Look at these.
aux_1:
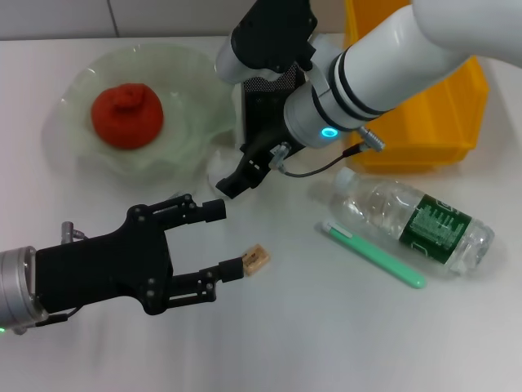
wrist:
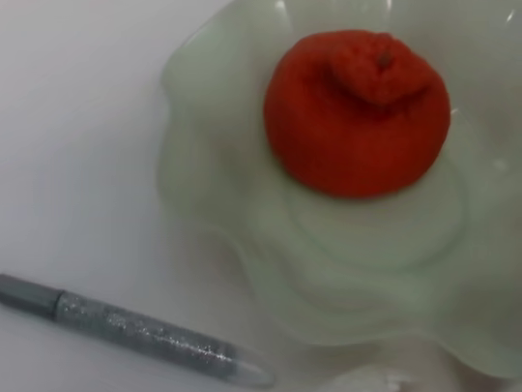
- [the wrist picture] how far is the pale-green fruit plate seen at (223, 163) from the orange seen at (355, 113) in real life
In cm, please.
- 6.6 cm
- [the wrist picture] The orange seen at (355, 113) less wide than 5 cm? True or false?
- false
